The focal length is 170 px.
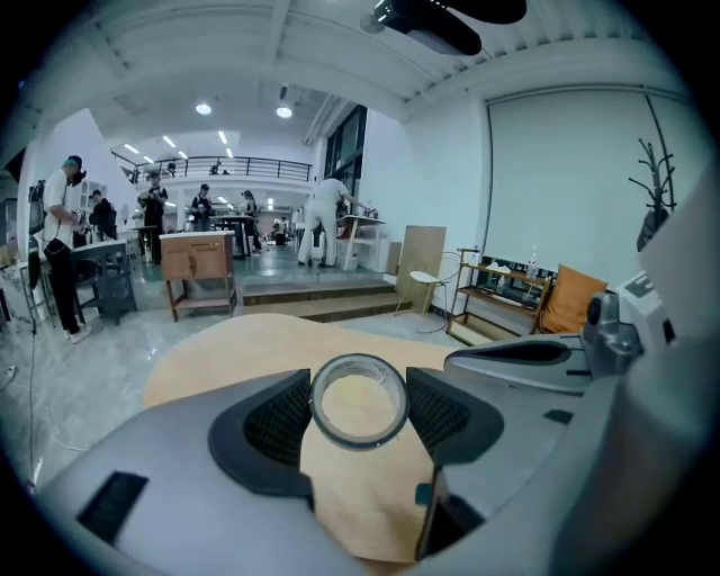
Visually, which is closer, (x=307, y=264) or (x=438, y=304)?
(x=438, y=304)

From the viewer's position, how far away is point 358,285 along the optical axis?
210.8 centimetres

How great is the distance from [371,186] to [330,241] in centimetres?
140.0

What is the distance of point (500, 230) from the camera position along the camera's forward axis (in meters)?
1.386

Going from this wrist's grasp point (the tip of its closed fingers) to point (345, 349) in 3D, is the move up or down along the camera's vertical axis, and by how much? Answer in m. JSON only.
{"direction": "down", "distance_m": 0.115}

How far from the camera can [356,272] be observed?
94.99 inches

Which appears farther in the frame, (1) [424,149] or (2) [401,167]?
(2) [401,167]

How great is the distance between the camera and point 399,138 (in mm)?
2142

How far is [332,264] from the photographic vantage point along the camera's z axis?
2.749 metres

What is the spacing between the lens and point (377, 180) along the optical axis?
108.79 inches

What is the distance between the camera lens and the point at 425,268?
1.990 m

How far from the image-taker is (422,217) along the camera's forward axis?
6.594 feet

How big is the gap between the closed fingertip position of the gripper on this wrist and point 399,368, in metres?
0.329

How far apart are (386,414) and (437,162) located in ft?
7.910

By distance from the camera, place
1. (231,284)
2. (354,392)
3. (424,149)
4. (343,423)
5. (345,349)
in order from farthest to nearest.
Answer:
1. (424,149)
2. (231,284)
3. (345,349)
4. (354,392)
5. (343,423)

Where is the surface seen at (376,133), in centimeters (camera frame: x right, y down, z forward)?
(31.8, -296.1, 261.5)

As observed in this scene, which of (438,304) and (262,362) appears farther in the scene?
(438,304)

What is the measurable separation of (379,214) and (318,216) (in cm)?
103.4

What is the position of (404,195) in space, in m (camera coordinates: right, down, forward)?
(0.639, -1.322, 2.233)

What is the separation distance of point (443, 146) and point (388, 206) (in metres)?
1.190

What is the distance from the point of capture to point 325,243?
8.436ft

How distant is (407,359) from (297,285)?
5.398ft

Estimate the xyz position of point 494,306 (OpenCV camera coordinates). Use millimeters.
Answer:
(1244, 177, 1339)

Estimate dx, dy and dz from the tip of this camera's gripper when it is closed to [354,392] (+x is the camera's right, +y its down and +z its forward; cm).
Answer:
(-1.8, 15.8, 20.4)

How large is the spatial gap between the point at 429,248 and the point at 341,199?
5.093ft

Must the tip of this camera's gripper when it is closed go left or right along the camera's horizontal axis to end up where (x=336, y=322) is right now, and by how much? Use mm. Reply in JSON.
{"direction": "left", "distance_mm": 218}

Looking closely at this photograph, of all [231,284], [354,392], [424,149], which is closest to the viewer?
[354,392]
